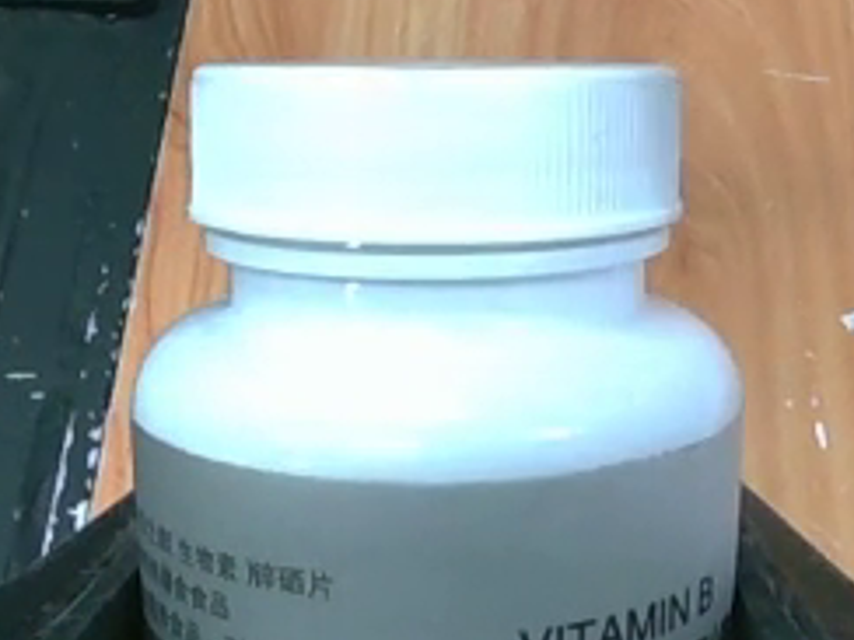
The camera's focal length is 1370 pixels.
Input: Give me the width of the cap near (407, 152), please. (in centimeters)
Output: 1.2 cm or so.
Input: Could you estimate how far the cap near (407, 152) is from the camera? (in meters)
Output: That's 0.093 m.
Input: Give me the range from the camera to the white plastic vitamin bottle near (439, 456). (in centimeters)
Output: I'd estimate 9.1 cm.
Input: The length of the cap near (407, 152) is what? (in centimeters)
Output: Roughly 3.6 cm.
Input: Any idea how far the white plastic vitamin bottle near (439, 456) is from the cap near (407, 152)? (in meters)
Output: Just about 0.021 m.
